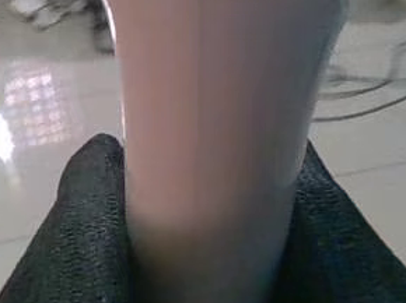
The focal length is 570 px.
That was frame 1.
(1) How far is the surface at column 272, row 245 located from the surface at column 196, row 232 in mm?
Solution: 10 mm
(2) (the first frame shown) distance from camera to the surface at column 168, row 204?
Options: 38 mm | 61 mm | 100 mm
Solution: 61 mm
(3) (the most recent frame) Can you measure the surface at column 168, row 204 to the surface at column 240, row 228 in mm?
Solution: 8 mm
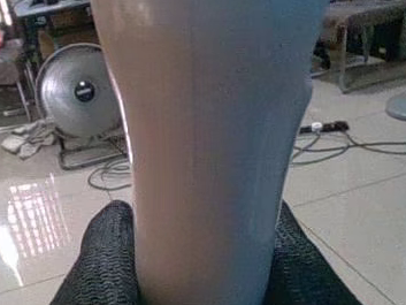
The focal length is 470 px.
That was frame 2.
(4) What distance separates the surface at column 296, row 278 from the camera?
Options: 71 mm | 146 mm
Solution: 71 mm
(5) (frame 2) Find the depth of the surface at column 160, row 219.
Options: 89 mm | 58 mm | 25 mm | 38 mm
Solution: 58 mm
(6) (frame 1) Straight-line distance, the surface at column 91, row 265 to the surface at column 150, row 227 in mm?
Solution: 8 mm
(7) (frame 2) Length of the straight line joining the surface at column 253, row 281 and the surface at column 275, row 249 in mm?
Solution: 11 mm
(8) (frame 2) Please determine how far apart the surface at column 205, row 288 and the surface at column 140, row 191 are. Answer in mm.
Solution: 16 mm
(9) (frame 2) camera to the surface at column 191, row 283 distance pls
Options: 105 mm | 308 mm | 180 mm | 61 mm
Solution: 61 mm
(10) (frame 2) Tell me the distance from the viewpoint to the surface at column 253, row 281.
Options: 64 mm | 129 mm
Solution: 64 mm
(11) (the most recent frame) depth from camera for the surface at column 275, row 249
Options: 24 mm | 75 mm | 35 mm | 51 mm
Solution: 75 mm
